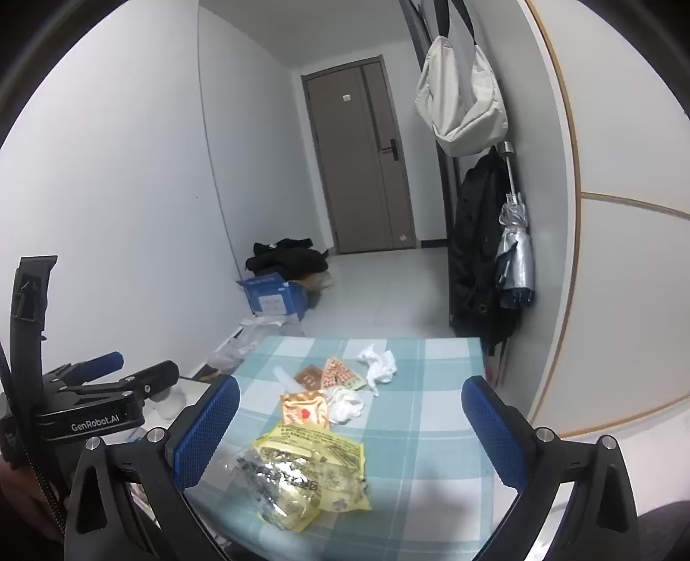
Seen from the camera, which is farther off, the spot at pixel (x=363, y=469) or the spot at pixel (x=412, y=372)? Answer in a sentence. Answer: The farther one is the spot at pixel (x=412, y=372).
The spot at pixel (x=329, y=206) is how far from the camera? Answer in a sentence. Answer: That's 259.4 centimetres.
what depth is the spot at pixel (x=423, y=85) at
Tell me briefly. Answer: Close to 42.3 centimetres.
Estimate the real-world distance between the spot at pixel (x=423, y=85) and the spot at pixel (x=130, y=314). Tell me briefly. Answer: approx 120.1 centimetres
